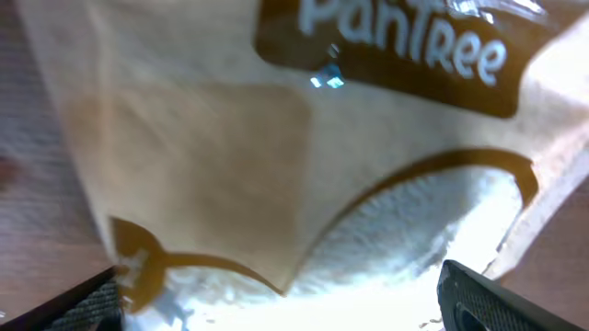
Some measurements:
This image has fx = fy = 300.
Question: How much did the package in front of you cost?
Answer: I can't tell its price from the photo.

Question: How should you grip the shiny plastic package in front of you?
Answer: Close on it gently and evenly, so the thin plastic doesn't tear or get crushed.

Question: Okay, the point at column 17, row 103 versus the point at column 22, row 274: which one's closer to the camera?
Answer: point at column 17, row 103

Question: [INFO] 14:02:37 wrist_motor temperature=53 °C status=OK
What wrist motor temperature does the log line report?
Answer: 53 °C

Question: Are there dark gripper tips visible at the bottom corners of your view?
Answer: Yes, there are.

